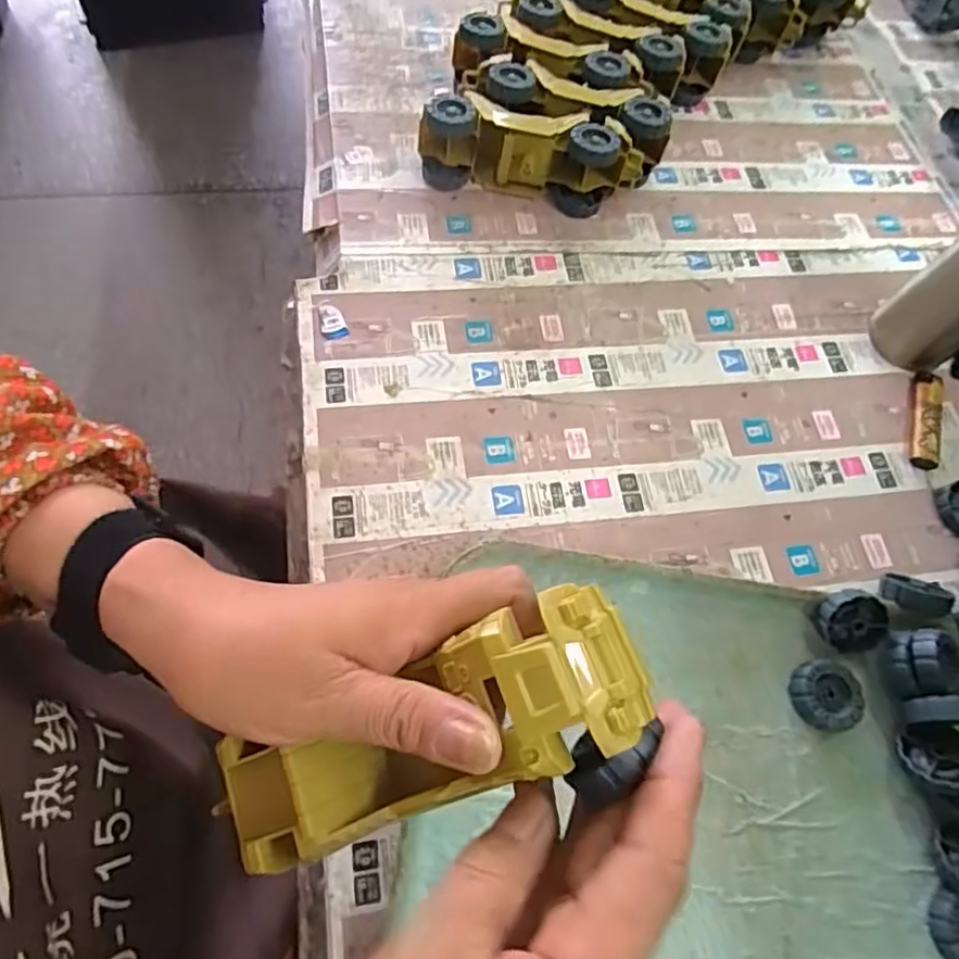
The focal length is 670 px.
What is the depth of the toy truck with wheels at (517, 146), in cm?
53.7
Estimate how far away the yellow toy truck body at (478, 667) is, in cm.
24.2
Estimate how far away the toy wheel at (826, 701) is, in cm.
38.8
